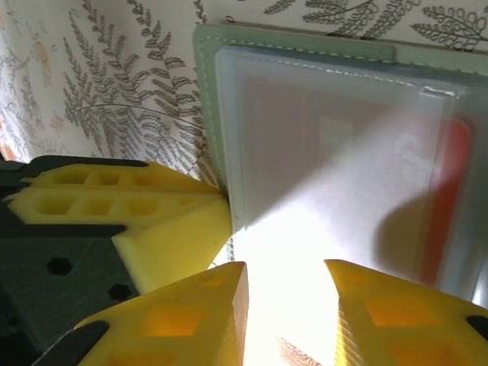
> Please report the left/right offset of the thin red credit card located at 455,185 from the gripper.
Right by 3.2 centimeters.
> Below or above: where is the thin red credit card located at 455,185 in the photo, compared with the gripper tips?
Above.
